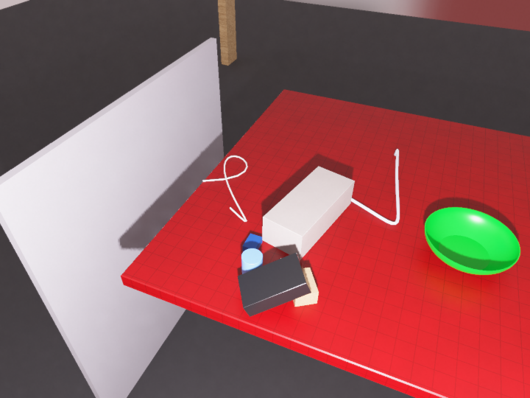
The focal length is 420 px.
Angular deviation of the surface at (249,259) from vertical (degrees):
89
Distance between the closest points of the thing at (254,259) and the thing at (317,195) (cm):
5.7
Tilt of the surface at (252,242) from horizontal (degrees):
0
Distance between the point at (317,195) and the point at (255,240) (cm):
15.4
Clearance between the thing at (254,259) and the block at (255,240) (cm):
2.3
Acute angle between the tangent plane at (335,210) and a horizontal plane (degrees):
90
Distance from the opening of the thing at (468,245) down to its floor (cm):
4.2
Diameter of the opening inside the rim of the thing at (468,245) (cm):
16.3
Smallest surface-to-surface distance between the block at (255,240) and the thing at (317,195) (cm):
0.4
